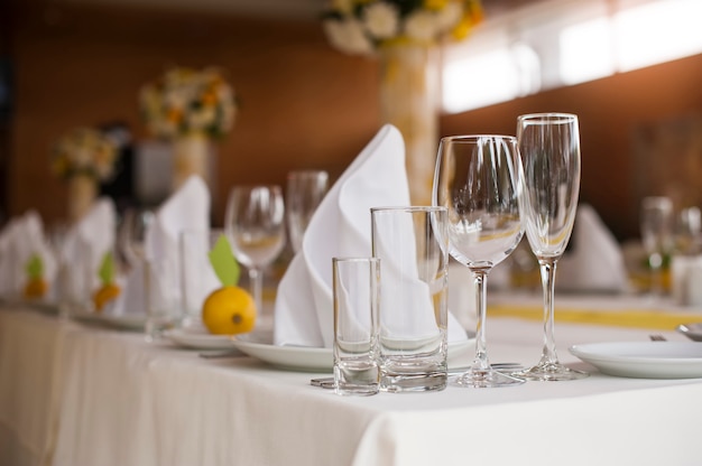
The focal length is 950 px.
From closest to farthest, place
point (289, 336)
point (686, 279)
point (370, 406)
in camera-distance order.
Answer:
1. point (370, 406)
2. point (289, 336)
3. point (686, 279)

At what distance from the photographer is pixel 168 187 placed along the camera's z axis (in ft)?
39.1

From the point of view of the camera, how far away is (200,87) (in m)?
5.07

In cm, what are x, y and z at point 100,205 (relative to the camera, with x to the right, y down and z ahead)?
(-83, -9, 314)

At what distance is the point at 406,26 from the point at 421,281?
2.35m

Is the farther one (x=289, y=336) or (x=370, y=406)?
(x=289, y=336)

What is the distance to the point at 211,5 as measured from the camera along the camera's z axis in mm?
10547

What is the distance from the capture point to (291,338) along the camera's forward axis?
127 cm

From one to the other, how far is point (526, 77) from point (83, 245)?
739 cm

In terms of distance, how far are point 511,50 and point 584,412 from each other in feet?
29.3

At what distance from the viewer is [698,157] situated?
721cm

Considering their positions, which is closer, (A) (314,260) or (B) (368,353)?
(B) (368,353)

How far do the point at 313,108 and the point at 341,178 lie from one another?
11171 millimetres

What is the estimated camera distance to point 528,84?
9.23 m

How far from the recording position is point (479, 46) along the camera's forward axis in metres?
10.2

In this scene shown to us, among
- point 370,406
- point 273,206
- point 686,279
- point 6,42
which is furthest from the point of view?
point 6,42

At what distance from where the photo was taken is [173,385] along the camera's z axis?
51.8 inches

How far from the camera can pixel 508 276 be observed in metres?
3.41

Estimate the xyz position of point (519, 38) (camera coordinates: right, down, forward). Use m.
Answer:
(1.67, -1.93, 9.38)

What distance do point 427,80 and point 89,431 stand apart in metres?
2.07

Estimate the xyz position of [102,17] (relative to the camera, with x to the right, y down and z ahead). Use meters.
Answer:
(-2.76, -2.40, 10.53)

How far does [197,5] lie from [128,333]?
9.18 metres

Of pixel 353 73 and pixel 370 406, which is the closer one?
pixel 370 406
